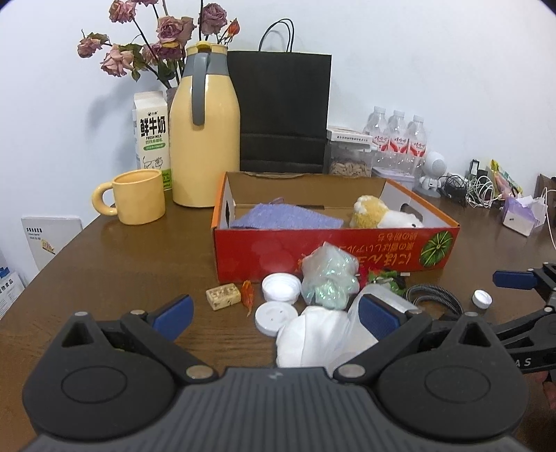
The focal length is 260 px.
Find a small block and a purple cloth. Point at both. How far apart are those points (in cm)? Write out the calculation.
Small block: pixel (225, 295), depth ≈ 25.2 cm
Purple cloth: pixel (263, 215), depth ≈ 37.1 cm
Gap across the image ≈ 9.3 cm
Depth gap = 37.1 - 25.2 = 11.9 cm
Total distance = sqrt(gap across the image^2 + depth gap^2) = sqrt(9.3^2 + 11.9^2) = 15.1 cm
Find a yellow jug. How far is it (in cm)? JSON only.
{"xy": [205, 107], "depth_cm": 39.3}
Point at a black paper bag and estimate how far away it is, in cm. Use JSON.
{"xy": [282, 90], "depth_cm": 51.4}
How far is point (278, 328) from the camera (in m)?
0.219
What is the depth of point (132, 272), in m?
0.291
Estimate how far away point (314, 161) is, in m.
0.581
